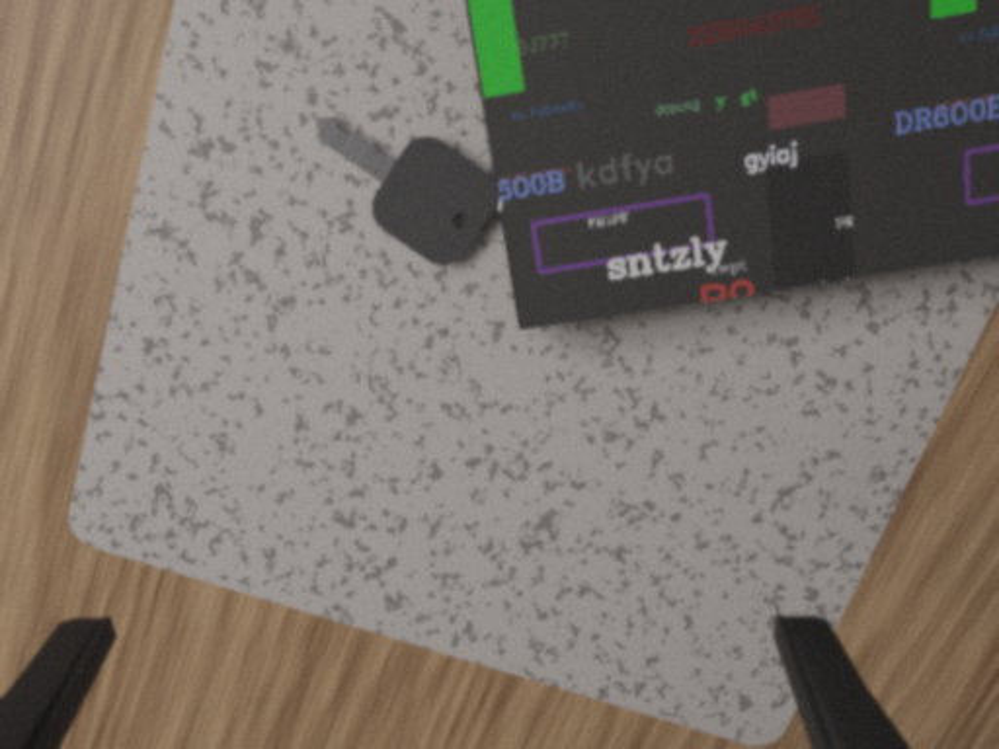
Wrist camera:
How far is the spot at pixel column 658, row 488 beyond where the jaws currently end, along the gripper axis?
Roughly 104 mm ahead of the tips.
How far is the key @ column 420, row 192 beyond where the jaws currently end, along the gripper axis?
Roughly 123 mm ahead of the tips.
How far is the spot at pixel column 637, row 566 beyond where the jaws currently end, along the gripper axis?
Roughly 98 mm ahead of the tips.
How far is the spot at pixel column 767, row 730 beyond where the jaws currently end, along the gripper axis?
Roughly 84 mm ahead of the tips.
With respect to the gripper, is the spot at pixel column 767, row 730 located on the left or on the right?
That's right.
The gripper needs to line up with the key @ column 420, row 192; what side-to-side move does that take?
Probably 13 mm left.
